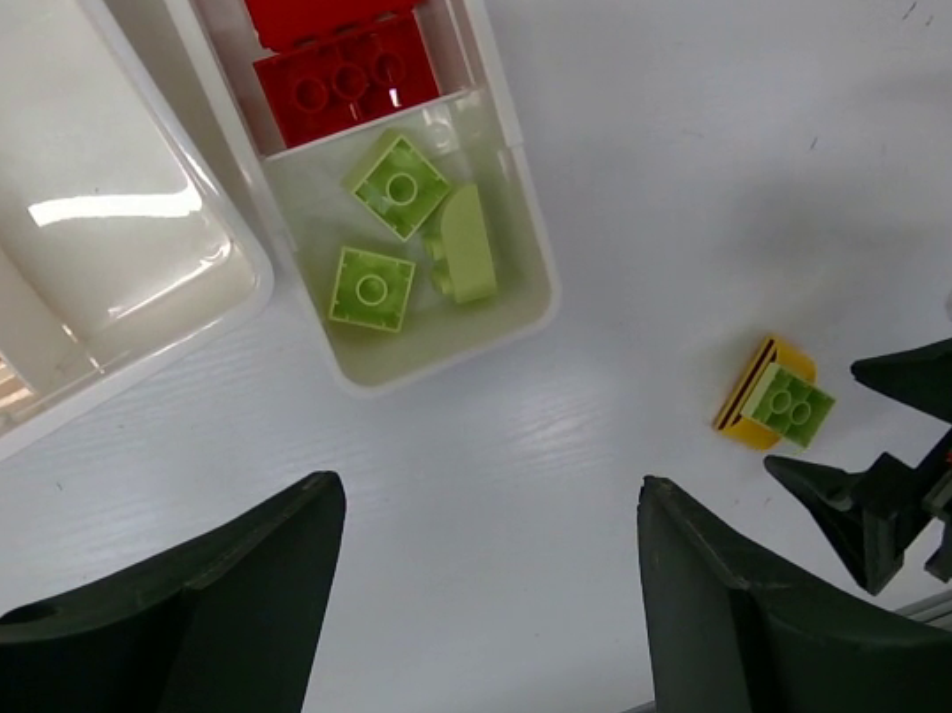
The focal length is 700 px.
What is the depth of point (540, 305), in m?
0.29
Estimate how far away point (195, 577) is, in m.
0.09
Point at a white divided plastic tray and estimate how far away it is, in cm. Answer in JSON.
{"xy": [468, 133], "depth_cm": 28.6}
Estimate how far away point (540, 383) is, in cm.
36.3
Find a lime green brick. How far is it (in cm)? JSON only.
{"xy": [786, 406], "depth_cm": 36.7}
